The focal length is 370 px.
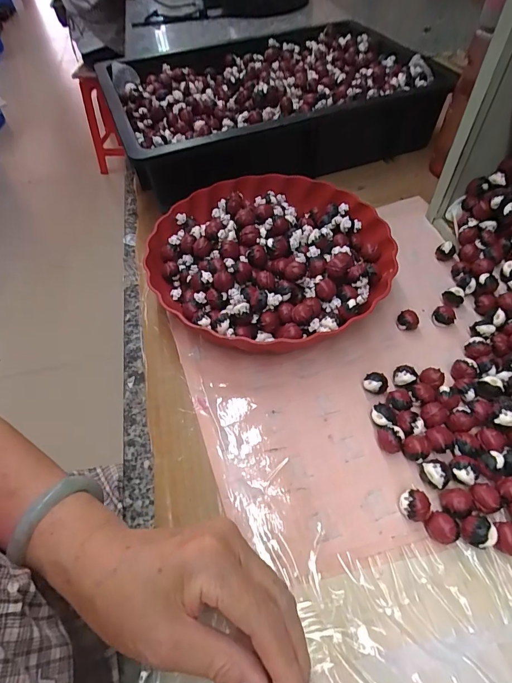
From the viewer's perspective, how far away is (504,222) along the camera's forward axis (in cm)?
39.2

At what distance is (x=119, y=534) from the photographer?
0.223m

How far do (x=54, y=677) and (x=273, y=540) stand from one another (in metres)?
0.139

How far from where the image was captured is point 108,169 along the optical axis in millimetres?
2264

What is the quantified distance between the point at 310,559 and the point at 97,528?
0.139 metres

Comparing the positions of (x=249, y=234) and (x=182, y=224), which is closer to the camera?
(x=249, y=234)

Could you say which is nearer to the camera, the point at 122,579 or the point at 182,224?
the point at 122,579

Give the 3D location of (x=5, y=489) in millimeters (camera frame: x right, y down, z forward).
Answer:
(-164, 97, 245)

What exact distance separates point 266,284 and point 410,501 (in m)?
0.211

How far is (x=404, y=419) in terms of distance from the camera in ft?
0.969

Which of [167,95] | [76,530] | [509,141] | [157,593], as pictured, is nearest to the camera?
[157,593]

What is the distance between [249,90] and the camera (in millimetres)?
580

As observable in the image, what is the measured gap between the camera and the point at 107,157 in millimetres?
2213

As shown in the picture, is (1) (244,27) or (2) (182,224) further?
(1) (244,27)

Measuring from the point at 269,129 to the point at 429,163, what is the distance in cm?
24.9

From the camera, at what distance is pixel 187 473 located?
0.293 m

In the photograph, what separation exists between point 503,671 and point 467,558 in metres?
0.057

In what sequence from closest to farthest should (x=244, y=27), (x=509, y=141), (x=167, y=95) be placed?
(x=509, y=141) < (x=167, y=95) < (x=244, y=27)

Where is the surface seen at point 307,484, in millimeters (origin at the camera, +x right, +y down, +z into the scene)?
(39, 108, 282)

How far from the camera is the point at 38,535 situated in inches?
8.73

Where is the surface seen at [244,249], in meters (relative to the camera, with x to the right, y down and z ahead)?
(-0.011, -0.092, 0.372)

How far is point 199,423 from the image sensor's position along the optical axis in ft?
1.043

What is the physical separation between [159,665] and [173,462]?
5.31 inches
